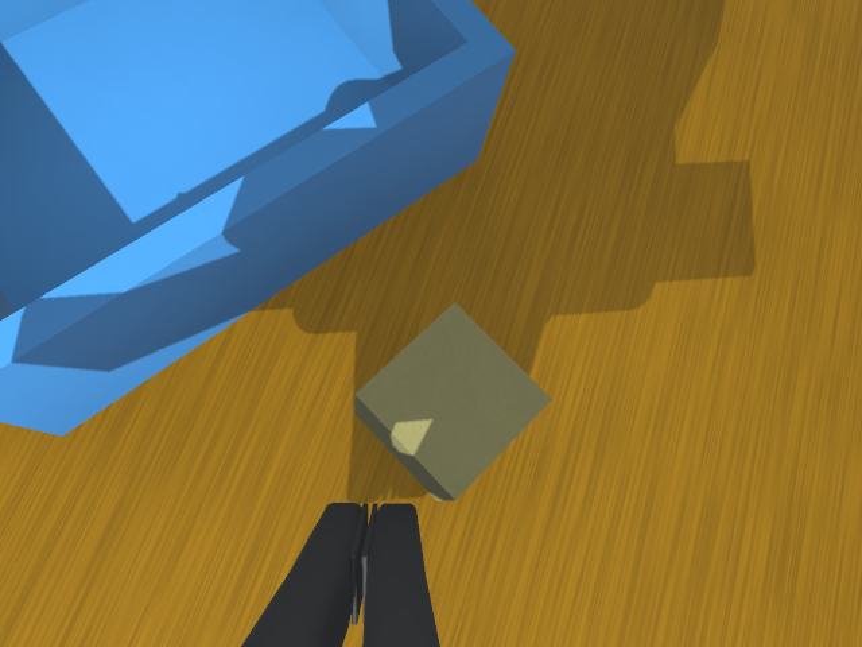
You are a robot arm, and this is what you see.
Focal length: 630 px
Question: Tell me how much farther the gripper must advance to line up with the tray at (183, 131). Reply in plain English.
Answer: Measured along the approach axis, the fingertips are short of the tray by 1.7 in.

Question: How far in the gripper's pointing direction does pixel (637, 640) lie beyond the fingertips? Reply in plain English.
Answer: The approach-axis offset between the TCP and pixel (637, 640) is 0.3 in.

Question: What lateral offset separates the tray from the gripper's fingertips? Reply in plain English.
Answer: The horizontal offset in the image from the tool tip to the tray is 1.8 in left.

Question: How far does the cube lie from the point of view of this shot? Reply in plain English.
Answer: The picture puts the cube at a depth of 4.2 in.

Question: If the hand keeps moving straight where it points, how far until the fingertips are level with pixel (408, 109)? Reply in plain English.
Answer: Measured along the approach axis, the fingertips are short of pixel (408, 109) by 0.4 in.

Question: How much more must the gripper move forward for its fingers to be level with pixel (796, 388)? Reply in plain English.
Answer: Along the tool axis, pixel (796, 388) sits beyond the tool tip by 1.4 in.

